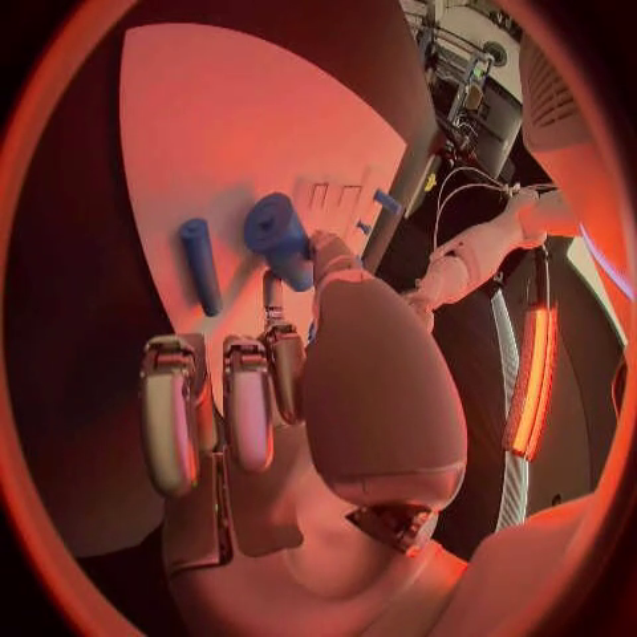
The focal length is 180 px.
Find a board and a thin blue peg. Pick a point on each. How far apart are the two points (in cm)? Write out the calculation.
Board: at (226, 147), depth ≈ 6.7 cm
Thin blue peg: at (202, 263), depth ≈ 7.7 cm
Offset in the image plane ≈ 4.8 cm
Depth offset = 7.7 - 6.7 = 1.0 cm
Total distance = √(offset in the image plane² + depth offset²) = √(4.8² + 1.0²) = 4.9 cm
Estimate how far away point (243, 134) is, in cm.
6.9
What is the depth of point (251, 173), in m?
0.088
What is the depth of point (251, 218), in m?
0.099
